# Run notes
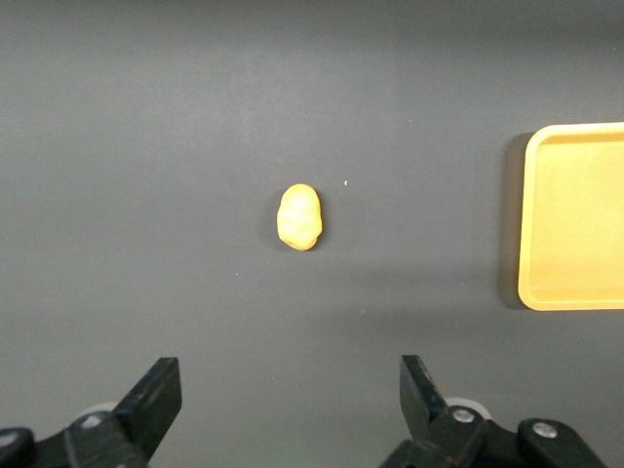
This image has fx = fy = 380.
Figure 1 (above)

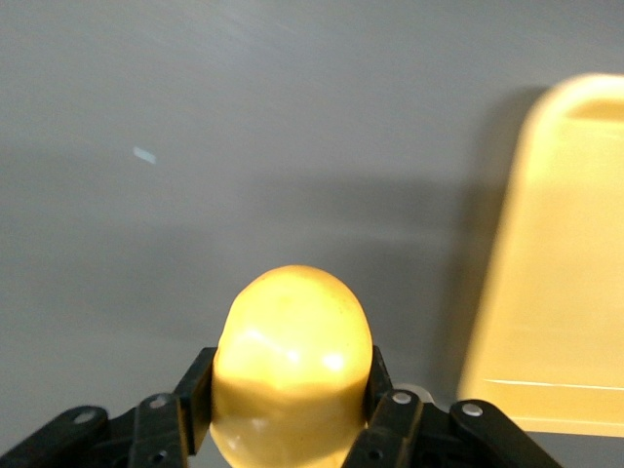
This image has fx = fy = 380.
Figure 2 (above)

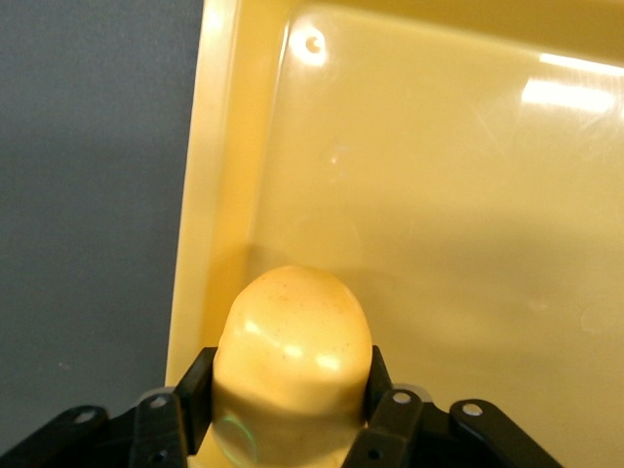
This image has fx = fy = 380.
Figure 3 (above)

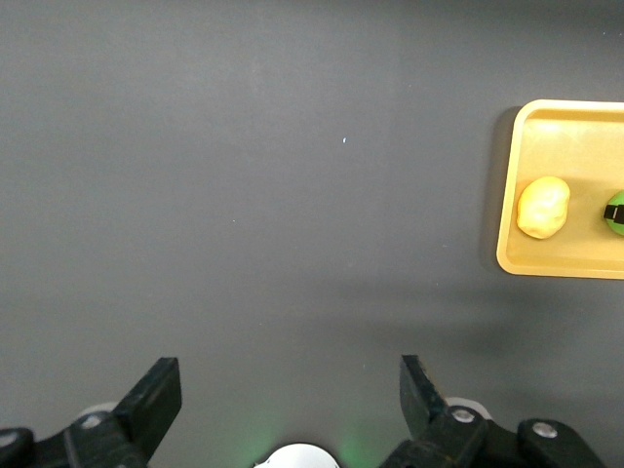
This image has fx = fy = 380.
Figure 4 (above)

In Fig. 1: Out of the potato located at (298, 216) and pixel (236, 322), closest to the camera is the potato located at (298, 216).
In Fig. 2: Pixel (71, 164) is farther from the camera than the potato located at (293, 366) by 146mm.
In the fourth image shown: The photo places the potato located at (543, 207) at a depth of 550mm.
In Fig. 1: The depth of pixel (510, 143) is 537mm.
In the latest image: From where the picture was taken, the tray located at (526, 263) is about 598mm away.
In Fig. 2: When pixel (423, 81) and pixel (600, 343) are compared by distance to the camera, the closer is pixel (423, 81).
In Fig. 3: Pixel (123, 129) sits 178mm from the camera.
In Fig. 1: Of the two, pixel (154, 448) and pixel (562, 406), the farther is pixel (562, 406).
